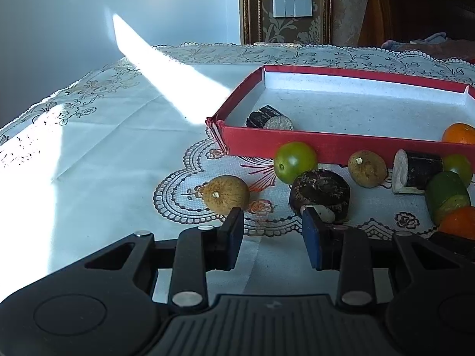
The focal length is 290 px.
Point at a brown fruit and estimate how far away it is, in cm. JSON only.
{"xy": [225, 193], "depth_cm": 18.0}
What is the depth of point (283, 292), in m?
0.138
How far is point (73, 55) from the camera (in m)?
0.696
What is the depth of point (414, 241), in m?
0.085
